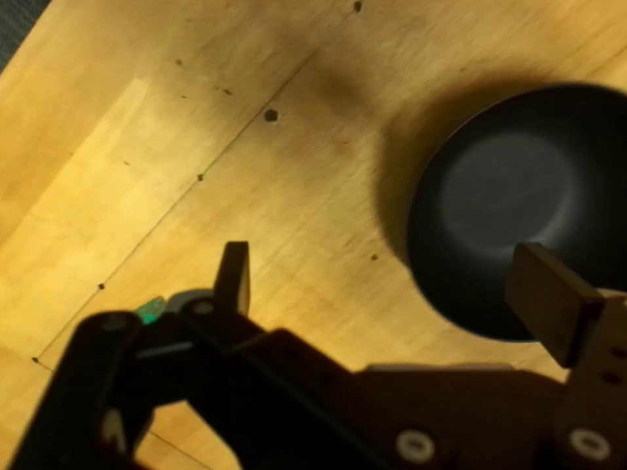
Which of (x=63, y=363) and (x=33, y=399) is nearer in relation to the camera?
(x=63, y=363)

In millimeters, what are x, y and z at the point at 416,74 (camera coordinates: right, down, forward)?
(70, -109, 329)

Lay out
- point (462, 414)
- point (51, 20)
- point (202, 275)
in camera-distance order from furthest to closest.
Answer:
point (202, 275) → point (51, 20) → point (462, 414)

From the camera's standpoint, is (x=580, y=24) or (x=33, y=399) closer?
(x=580, y=24)

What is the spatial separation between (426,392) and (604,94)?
25.7cm

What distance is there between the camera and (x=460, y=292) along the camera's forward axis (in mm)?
348

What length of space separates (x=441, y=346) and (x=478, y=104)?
19.6cm

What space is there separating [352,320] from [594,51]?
0.836 feet

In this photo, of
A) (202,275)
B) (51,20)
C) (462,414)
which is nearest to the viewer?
(462,414)

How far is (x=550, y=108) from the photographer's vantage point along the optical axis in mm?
308

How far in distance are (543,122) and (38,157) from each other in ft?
1.168

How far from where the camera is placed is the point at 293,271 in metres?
0.378

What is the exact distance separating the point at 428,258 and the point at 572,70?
6.22 inches

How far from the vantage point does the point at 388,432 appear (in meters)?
0.071

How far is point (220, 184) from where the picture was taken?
353 mm

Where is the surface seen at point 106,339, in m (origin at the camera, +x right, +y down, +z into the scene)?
(-0.043, 0.022, 0.098)

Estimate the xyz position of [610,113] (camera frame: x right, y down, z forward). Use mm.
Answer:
(175, -72, 290)

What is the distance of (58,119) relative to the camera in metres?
0.336

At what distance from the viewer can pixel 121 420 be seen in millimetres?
87

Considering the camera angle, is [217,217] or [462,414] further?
[217,217]

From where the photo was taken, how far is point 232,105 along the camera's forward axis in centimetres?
33.5

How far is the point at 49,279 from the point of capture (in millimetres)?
379

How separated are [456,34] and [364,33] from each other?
0.061 meters
